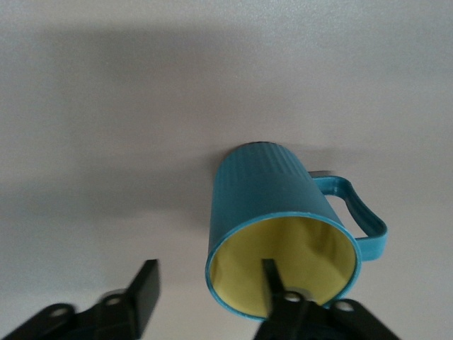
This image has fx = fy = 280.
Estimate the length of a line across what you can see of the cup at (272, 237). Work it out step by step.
Physical size ≈ 8.8 cm
Edges: (211, 205), (355, 280)
Apparent size = √((355 − 211)² + (280 − 205)²) = 162 px
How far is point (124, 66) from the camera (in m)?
0.175
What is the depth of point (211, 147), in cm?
20.2
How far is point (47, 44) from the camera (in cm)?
16.8
